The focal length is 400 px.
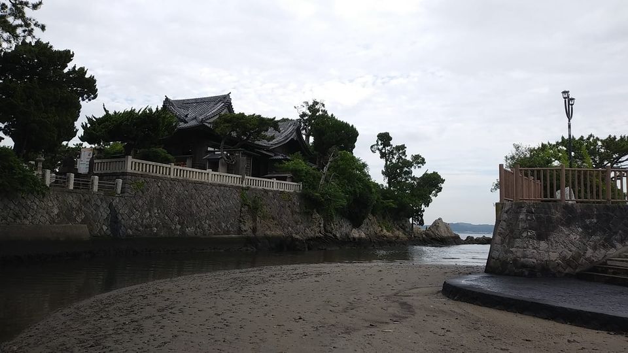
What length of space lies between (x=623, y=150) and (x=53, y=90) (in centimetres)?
4102

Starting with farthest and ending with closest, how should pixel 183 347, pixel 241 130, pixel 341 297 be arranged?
pixel 241 130, pixel 341 297, pixel 183 347

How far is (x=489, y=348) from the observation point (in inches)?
183

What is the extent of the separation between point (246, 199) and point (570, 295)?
21718 mm

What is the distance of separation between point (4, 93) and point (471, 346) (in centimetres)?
1965

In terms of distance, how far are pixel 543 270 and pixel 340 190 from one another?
25.1 m

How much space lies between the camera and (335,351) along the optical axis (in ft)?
14.8

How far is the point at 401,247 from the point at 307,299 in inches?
1241

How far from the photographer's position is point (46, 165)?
28.3 m

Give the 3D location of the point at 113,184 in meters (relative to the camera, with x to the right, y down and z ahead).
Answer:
(-10.01, 0.38, 20.19)

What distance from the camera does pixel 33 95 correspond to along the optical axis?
1745 cm

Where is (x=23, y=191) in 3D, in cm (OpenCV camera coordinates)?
(-1085, 55, 1509)

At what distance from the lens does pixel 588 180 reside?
1021 centimetres

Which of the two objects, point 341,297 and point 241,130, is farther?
point 241,130

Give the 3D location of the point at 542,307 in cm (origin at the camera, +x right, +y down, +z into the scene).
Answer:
(346, 198, 612)

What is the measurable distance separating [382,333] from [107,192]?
17897mm

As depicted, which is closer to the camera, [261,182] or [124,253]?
[124,253]

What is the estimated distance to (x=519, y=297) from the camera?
6504 mm

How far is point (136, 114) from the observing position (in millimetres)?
20344

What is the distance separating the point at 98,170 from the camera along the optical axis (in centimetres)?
2150

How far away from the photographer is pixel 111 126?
20219 mm

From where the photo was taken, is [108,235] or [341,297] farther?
[108,235]

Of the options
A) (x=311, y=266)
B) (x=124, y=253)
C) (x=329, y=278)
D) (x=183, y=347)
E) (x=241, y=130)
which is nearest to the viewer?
(x=183, y=347)
